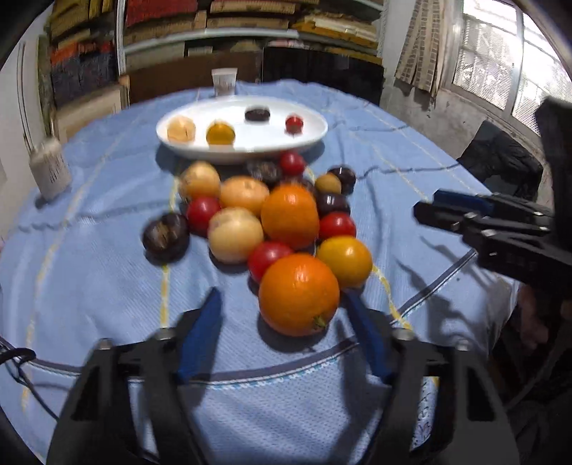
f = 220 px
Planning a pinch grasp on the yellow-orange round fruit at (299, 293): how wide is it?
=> I'd say 4.4 centimetres.
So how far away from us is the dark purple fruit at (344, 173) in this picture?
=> About 22.1 centimetres from the camera.
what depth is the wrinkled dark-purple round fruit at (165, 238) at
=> The depth is 14.7 centimetres.
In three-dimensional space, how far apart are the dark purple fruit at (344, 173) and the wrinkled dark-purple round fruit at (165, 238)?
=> 18.2 centimetres
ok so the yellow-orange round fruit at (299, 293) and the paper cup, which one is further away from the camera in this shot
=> The paper cup is the more distant one.
